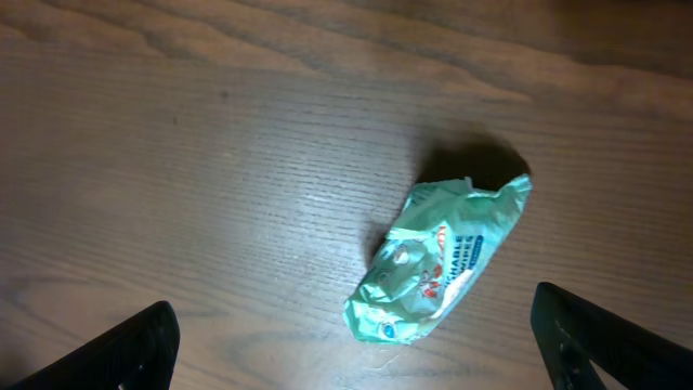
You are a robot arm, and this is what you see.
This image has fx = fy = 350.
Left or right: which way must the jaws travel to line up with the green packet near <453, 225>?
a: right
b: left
a
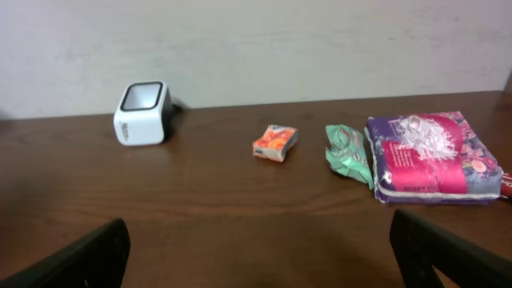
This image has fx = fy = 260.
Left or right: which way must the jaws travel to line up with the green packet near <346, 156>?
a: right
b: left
a
